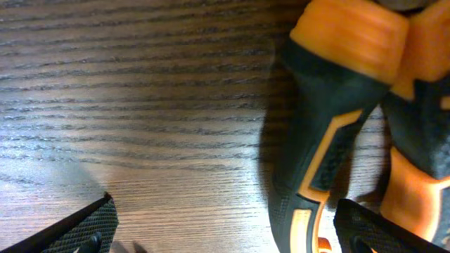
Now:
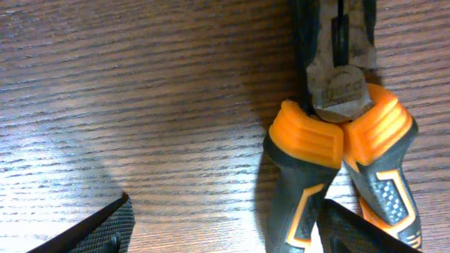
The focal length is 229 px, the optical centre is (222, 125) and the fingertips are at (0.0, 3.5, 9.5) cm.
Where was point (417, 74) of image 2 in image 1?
out of view
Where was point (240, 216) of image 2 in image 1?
[240, 165]
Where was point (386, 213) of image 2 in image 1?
[435, 162]
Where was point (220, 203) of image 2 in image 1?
[217, 147]
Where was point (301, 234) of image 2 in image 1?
[320, 183]
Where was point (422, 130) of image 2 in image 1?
out of view
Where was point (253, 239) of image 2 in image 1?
[254, 196]
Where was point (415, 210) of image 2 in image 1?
out of view
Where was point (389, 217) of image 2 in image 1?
[438, 167]
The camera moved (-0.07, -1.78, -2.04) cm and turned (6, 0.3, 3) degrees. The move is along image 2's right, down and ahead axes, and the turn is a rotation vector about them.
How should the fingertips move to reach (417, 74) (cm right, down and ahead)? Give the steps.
Same point in image 1: out of view, so can't triangulate
Depth by eye ~ 7.6 cm
Right of the camera = (x - centre x) * depth / focal length = (417 - 222) * 7.6 / 229 = 6.5 cm
Down from the camera = (y - centre y) * depth / focal length = (74 - 125) * 7.6 / 229 = -1.7 cm
From the fingertips = (right, down, depth) - fingertips = (6.5, -1.7, 7.6) - (0.0, 3.5, 9.5) = (6.5, -5.2, -1.9) cm
Between the fingers? no
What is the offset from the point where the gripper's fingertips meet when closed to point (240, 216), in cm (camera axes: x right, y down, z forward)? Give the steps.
Same point in image 1: (240, 165)
Lens distortion: small
Corrected for the turn = (240, 165) rotated by (-6, -0.3, -3) degrees = (242, 189)
Shift in y = 189 - 216 = -27 px
Pixels from centre = 189 - 125 = 64 px
Depth = (focal length * move down - pixels from centre * move ahead) / shift = (229 * (-1.78) - 64 * (-2.04)) / (-27) = (-407.62 - (-130.56)) / (-27) = -277.06 / (-27) = 10.3 cm
Right of the camera = (x - centre x) * depth / focal length = (240 - 222) * 10.3 / 229 = 0.8 cm
Down from the camera = (y - centre y) * depth / focal length = (216 - 125) * 10.3 / 229 = 4.1 cm
From the fingertips = (right, down, depth) - fingertips = (0.8, 4.1, 10.3) - (0.0, 3.5, 9.5) = (0.8, 0.6, 0.8) cm
Between the fingers? yes
